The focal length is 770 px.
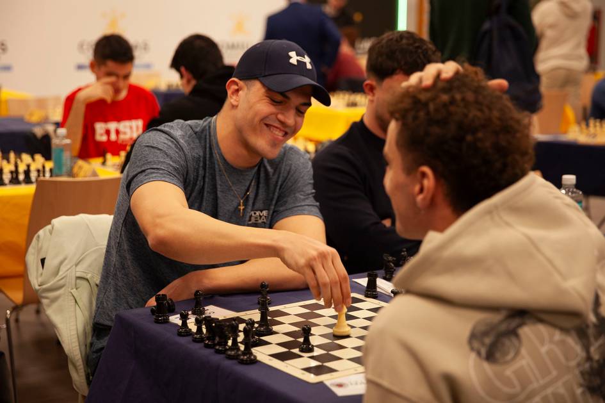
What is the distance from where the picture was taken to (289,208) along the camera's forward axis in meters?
2.59

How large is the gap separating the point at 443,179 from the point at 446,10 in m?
4.28

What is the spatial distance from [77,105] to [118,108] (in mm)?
370

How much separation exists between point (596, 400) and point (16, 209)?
3143mm

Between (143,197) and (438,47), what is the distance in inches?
149

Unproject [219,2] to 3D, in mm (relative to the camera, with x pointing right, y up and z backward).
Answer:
(-1222, 2936, -11344)

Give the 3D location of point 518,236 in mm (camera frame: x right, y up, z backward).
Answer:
(346, -56, -1227)

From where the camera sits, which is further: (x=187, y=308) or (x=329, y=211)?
(x=329, y=211)

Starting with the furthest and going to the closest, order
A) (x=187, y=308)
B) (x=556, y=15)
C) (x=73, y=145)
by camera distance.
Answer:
(x=556, y=15) > (x=73, y=145) > (x=187, y=308)

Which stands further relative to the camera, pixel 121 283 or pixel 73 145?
pixel 73 145

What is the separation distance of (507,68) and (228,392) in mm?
3972

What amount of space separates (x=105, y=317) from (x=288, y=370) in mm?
963

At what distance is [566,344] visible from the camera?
124cm

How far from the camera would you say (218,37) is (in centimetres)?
1137

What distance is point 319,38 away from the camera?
8.42m

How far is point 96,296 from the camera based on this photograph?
243cm

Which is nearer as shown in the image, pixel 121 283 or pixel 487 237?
pixel 487 237

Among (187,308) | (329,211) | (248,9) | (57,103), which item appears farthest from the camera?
(248,9)

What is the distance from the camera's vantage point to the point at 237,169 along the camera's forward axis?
99.0 inches

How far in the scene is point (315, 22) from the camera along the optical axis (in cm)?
829

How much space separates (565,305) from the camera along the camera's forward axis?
119cm

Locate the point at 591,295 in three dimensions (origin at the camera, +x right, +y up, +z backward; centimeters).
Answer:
(46, -15, -123)

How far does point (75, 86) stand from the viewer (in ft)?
33.6
